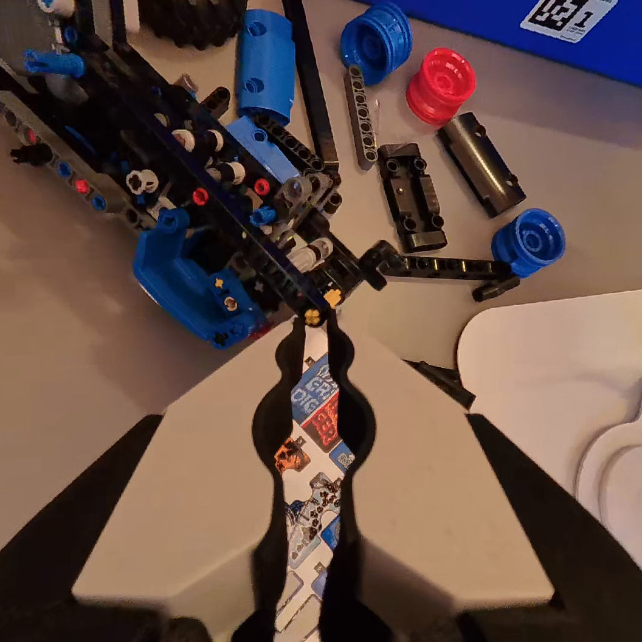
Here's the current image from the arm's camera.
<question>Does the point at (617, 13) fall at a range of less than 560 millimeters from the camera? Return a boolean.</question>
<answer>True</answer>
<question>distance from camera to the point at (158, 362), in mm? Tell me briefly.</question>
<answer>About 201 millimeters.</answer>
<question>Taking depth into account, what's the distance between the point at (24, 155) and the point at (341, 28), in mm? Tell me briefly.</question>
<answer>184 millimeters</answer>
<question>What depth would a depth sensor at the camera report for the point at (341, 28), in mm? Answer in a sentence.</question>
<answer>It's about 283 millimeters away.</answer>
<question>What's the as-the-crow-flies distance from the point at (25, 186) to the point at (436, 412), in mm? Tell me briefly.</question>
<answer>Just about 196 millimeters.</answer>
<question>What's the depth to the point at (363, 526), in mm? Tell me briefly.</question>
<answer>Close to 70 millimeters.</answer>
